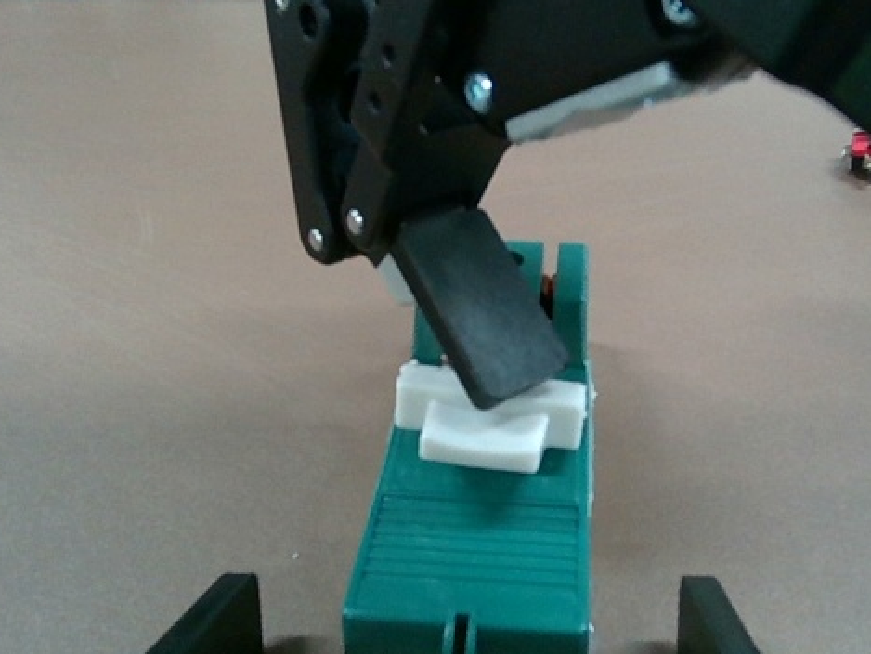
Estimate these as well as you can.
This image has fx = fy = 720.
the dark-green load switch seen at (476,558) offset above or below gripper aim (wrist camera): 0.026 m up.
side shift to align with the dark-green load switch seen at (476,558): 0.004 m to the right.
